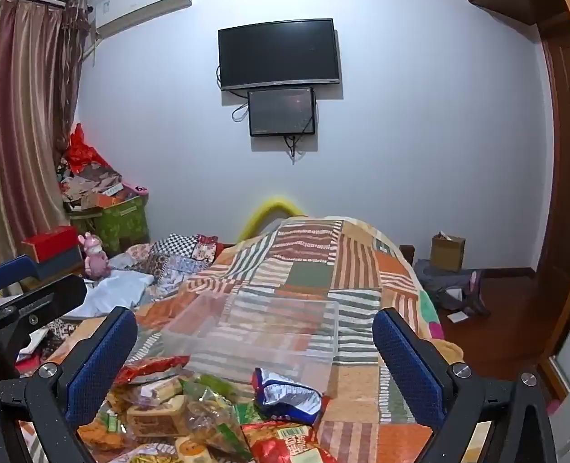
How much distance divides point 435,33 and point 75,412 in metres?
2.130

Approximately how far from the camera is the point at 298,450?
22.1 centimetres

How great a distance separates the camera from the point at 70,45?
1389 millimetres

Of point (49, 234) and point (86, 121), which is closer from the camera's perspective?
point (49, 234)

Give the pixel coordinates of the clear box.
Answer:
(262, 331)

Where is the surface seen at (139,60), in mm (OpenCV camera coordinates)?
(-1045, -1294, 1594)

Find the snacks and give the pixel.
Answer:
(212,427)

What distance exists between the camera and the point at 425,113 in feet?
4.890

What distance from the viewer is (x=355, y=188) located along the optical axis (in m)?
1.705

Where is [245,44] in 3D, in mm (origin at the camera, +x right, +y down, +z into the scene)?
(-212, -1160, 1439)

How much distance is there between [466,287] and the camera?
134.8 centimetres

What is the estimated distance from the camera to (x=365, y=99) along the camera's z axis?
1.527 m

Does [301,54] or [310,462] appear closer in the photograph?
[310,462]

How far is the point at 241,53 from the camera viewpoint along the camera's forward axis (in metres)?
1.461

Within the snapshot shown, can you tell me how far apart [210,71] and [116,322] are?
1896 millimetres

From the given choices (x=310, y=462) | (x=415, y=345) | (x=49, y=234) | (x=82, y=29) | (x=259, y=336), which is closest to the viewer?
(x=415, y=345)

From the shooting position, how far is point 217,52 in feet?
5.043

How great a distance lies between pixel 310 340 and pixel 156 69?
200.8 cm

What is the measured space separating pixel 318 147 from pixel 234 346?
1481mm
